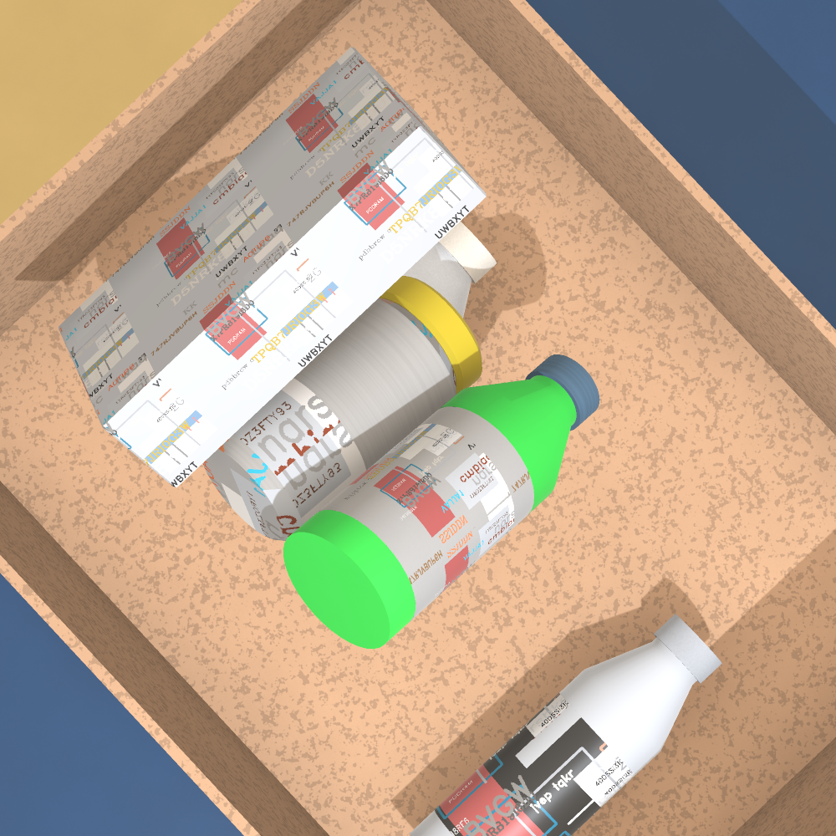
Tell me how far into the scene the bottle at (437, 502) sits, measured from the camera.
Around 975 mm.
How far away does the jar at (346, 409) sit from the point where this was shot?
I'd estimate 1002 mm.
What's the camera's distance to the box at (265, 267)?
It's roughly 962 mm from the lens.
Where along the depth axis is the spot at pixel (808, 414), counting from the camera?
Depth: 1135 mm.
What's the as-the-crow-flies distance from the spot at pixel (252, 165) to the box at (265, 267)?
73 mm or so.
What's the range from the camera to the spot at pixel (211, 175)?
1139 mm.
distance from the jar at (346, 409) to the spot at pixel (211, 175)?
It comes to 185 mm.
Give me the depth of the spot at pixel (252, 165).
1019 mm or so.
